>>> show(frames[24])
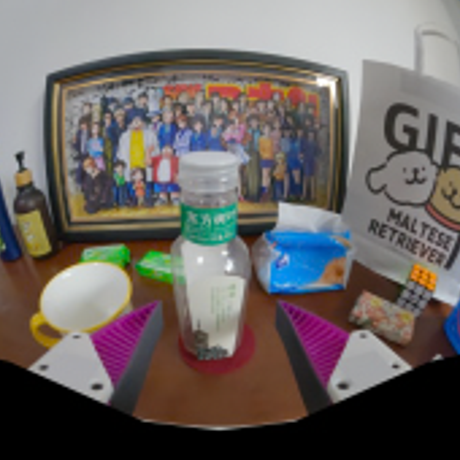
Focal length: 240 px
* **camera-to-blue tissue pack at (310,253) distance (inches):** 12.1
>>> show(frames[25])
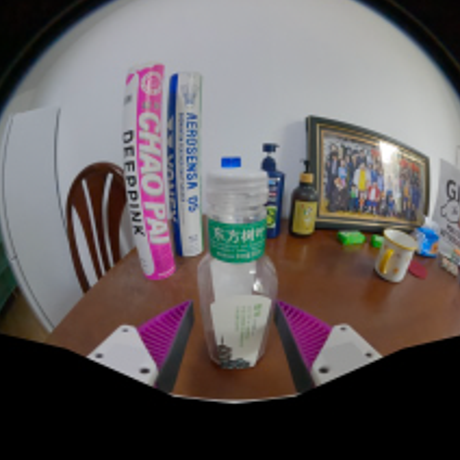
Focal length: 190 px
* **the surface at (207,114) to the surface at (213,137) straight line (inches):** 3.5
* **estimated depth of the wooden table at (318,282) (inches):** 12.3
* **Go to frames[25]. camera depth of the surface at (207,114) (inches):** 20.9
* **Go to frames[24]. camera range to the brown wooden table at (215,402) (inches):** 7.3
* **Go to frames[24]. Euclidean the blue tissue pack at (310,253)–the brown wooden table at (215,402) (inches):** 8.7
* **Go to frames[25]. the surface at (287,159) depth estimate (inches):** 21.9
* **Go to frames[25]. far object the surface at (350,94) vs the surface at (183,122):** surface at (350,94)
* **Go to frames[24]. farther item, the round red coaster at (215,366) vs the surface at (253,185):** surface at (253,185)
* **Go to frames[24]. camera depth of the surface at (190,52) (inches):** 12.1
